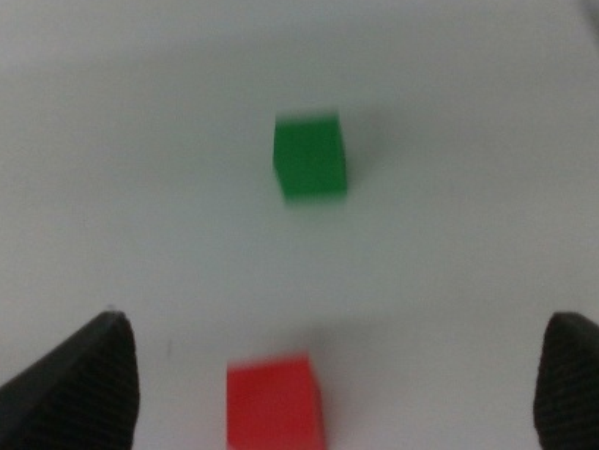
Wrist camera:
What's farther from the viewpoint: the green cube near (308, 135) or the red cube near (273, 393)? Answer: The green cube.
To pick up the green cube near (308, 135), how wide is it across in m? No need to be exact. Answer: 0.05 meters.
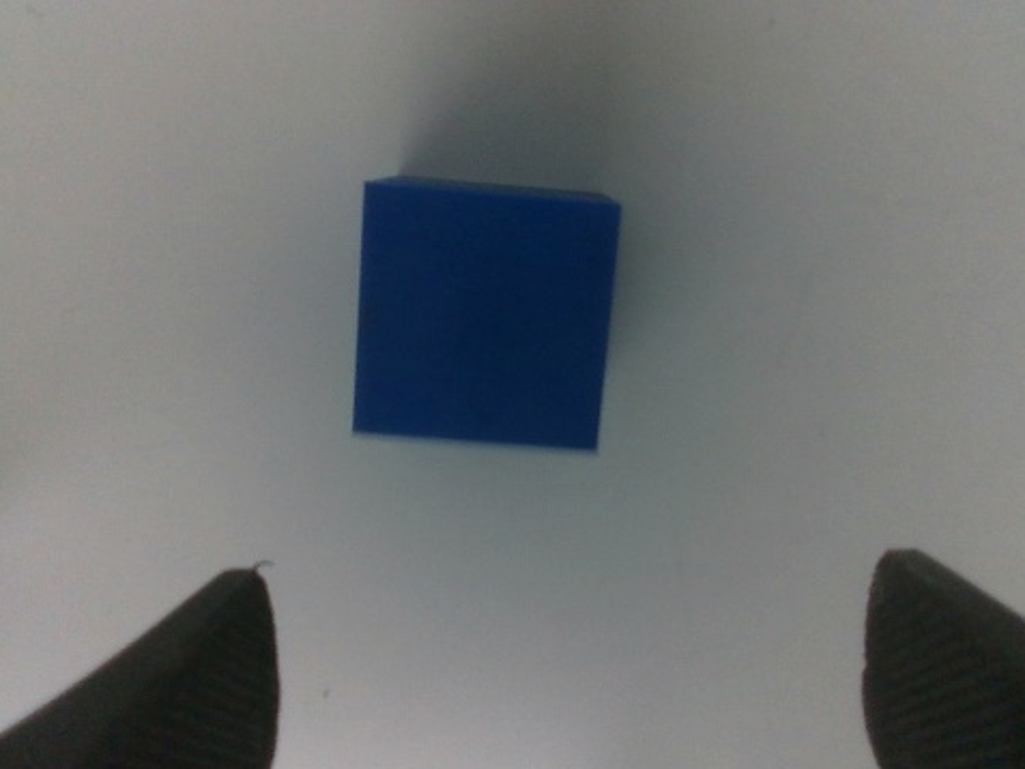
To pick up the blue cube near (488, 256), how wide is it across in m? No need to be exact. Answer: 0.05 meters.
